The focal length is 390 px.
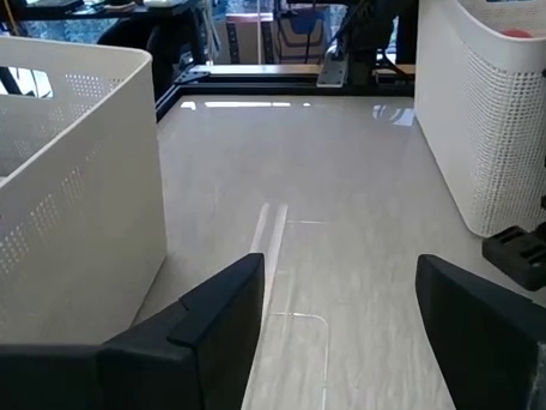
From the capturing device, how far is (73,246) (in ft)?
0.845

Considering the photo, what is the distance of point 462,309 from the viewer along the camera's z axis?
7.7cm

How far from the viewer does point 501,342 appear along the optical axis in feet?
0.213

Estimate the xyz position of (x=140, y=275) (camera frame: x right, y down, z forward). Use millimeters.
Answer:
(-126, 67, 381)

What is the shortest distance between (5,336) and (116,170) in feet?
0.428

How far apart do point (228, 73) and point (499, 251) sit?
0.752 meters

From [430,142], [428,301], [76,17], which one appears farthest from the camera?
[76,17]

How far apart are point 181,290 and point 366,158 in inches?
13.17

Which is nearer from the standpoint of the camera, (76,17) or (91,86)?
(91,86)

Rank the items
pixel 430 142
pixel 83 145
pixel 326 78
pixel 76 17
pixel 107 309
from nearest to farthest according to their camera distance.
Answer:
pixel 83 145 → pixel 107 309 → pixel 430 142 → pixel 326 78 → pixel 76 17

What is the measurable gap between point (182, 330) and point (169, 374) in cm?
1.6

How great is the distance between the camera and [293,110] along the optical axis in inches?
29.11

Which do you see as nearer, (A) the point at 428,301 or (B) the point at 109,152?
(A) the point at 428,301

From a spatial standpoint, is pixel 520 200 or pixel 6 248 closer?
pixel 6 248

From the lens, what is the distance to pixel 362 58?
71.3 centimetres

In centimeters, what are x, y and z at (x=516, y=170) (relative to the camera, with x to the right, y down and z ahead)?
(23.0, -3.2, 35.0)

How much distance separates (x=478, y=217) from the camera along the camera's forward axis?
0.403 m

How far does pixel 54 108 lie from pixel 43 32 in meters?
2.505

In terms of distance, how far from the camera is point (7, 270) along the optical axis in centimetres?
20.4

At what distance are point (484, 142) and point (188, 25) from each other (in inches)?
100.43

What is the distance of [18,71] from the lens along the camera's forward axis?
1.275 feet

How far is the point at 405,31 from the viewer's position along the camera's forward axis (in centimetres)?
79.9

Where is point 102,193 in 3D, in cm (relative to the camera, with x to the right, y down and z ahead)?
(-12.0, -0.8, 28.2)
